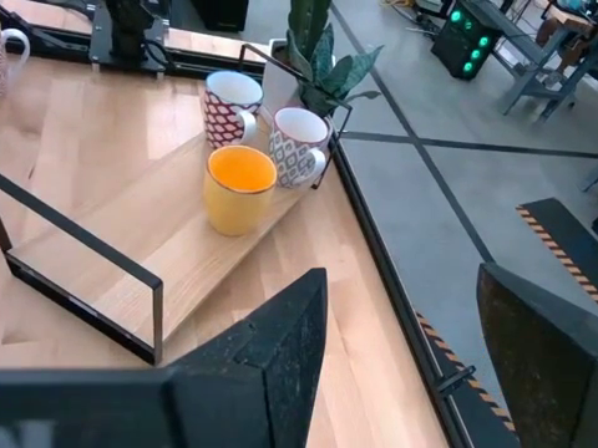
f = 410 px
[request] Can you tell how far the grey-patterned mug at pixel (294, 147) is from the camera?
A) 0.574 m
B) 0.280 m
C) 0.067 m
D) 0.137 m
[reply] A
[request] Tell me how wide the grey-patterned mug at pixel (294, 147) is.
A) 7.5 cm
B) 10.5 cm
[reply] A
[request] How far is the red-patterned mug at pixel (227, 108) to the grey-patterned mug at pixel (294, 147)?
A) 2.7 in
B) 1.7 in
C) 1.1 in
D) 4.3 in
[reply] D
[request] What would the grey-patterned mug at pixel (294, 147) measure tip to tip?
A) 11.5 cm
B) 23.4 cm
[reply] A
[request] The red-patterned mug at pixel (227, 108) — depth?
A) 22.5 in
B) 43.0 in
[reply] A
